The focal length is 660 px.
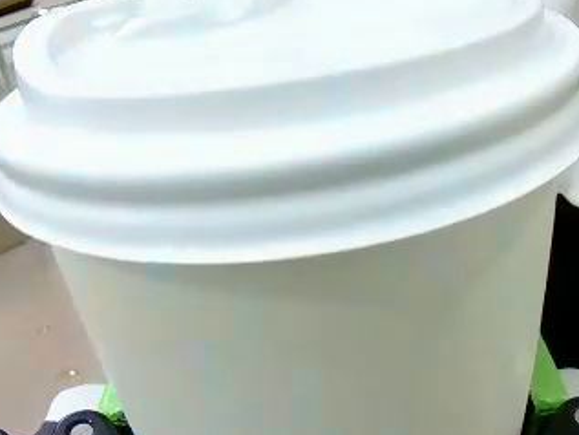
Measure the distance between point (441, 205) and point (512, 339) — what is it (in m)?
0.031

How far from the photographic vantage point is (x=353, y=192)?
61mm

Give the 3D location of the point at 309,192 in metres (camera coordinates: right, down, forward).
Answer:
(0.002, -0.002, 0.060)

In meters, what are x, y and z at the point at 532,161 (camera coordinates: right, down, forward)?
(0.026, -0.006, 0.067)

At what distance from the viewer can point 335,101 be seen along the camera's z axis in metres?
0.060

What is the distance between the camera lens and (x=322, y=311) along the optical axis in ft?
0.224

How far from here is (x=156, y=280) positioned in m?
0.069

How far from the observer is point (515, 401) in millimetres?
94

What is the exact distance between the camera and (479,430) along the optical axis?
8.8 centimetres

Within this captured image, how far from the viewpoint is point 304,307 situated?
0.223 feet

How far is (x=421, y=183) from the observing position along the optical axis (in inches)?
2.43

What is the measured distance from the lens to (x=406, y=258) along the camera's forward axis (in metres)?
0.067

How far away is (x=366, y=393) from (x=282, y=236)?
26mm

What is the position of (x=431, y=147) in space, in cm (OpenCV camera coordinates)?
(1.3, -0.6, 6.0)

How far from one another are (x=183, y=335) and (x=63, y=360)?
1.079 ft

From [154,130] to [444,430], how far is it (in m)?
0.054
